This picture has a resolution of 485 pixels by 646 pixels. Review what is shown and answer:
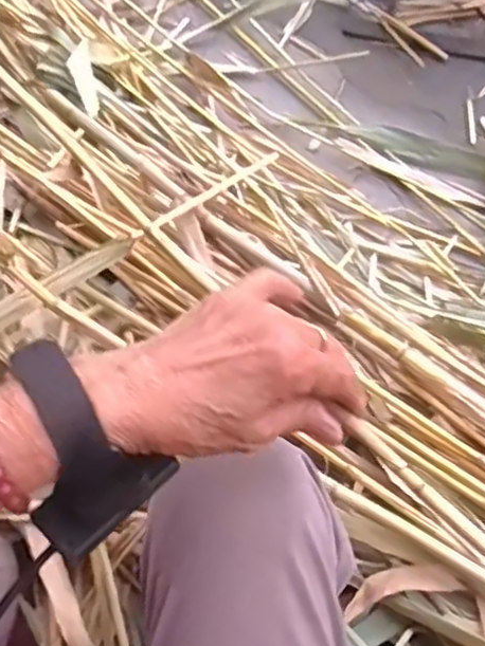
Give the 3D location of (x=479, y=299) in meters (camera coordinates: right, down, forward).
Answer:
(0.304, -0.026, 0.927)

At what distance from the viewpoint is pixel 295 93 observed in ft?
3.724

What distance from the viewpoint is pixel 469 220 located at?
1.025 m

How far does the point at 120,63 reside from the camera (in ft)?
3.498

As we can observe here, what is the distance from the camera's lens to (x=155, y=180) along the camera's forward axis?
2.481 ft

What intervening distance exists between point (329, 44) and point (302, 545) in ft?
3.343

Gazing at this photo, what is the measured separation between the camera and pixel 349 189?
1.044 meters

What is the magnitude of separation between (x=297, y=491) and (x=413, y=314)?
500 mm

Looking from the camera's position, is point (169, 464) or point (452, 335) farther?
point (452, 335)

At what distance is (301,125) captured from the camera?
3.635 feet

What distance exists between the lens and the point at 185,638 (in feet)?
1.181

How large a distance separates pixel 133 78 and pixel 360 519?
0.750 metres

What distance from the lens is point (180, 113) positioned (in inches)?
42.46

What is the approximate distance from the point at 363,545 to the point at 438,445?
117 millimetres

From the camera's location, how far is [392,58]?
117.6 centimetres

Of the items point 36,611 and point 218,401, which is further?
point 36,611

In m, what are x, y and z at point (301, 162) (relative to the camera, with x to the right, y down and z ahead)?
(0.084, -0.233, 1.061)

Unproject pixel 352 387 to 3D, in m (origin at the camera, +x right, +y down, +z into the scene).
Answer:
(0.052, 0.032, 0.334)

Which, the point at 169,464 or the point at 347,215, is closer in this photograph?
the point at 169,464

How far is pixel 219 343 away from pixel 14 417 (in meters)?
0.093

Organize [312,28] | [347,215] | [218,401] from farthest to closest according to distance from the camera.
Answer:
[312,28] > [347,215] > [218,401]

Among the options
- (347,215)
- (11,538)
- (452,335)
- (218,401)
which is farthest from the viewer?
(347,215)

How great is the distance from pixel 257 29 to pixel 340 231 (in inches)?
16.92
